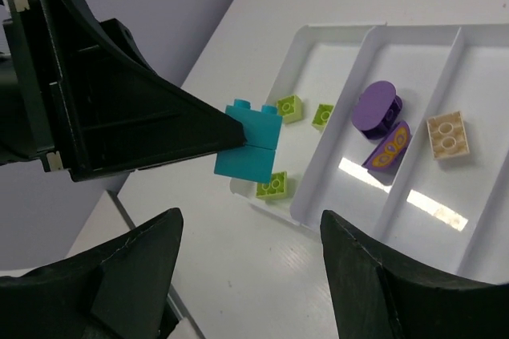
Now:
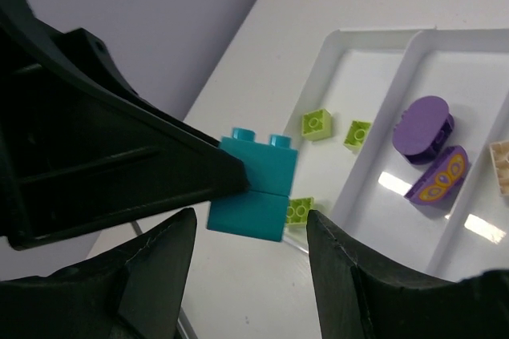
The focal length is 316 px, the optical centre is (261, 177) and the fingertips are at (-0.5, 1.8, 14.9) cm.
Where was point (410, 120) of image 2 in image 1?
[365, 101]
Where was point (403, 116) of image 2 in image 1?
[360, 98]
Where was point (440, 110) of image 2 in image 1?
[389, 93]
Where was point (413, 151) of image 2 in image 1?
[367, 126]
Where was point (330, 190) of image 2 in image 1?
[300, 164]
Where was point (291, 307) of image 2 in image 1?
[268, 269]
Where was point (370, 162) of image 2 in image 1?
[335, 139]
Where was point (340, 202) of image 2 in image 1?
[308, 174]
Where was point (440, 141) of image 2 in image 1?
[390, 119]
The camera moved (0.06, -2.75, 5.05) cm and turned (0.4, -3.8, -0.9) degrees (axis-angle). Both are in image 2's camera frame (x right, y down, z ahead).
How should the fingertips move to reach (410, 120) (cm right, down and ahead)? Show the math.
Same point in image 1: (365, 101)
Lens distortion: small, but the shift is too small to rely on once the turn is undone
Estimated depth ≈ 30.9 cm
Right of the camera ≈ 14.8 cm
Down from the camera ≈ -5.6 cm
Offset = (right, down, depth) − fingertips = (14.8, -5.6, 30.9) − (-0.5, 1.8, 14.9) = (15.3, -7.4, 16.0) cm
Between the fingers? no
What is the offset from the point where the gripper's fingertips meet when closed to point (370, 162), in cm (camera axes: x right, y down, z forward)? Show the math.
Same point in image 1: (335, 139)
Lens distortion: small
Without the rotation = (335, 139) rotated by (-0.4, 3.8, 0.9) degrees = (358, 142)
Parallax in y = 142 − 162 = -20 px
Pixels from centre = 142 − 177 = -35 px
Depth = (focal length × move down − pixels from centre × move ahead) ÷ parallax = (316 × (-2.75) − (-35) × 5.05) ÷ (-20) = (-869 − (-176.75)) ÷ (-20) = -692.25 ÷ (-20) = 34.6 cm
Right of the camera = (x − centre x) × depth ÷ focal length = (370 − 261) × 34.6 ÷ 316 = 11.9 cm
Down from the camera = (y − centre y) × depth ÷ focal length = (162 − 177) × 34.6 ÷ 316 = -1.6 cm
Offset = (right, down, depth) − fingertips = (11.9, -1.6, 34.6) − (-0.5, 1.8, 14.9) = (12.4, -3.4, 19.7) cm
Between the fingers? no
